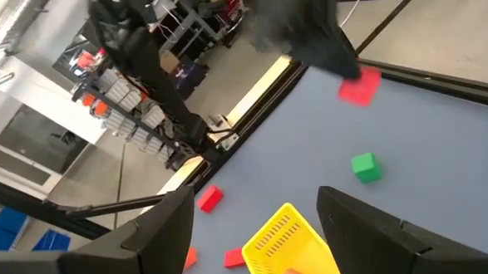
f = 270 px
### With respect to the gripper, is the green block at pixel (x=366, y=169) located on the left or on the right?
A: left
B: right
B

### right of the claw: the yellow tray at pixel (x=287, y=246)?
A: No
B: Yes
B

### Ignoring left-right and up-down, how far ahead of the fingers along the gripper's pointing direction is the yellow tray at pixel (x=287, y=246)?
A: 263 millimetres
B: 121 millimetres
A

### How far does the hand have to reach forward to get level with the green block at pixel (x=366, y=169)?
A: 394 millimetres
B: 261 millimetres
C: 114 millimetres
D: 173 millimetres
B

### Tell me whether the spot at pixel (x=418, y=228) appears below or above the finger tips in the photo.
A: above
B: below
B

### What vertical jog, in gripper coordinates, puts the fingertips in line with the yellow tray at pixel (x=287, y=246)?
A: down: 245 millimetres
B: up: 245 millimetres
A

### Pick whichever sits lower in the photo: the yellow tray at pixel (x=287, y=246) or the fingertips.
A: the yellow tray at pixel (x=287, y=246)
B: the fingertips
A

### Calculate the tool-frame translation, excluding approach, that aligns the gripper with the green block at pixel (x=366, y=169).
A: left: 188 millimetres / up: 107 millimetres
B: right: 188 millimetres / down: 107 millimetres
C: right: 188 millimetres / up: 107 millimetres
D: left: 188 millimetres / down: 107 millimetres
B

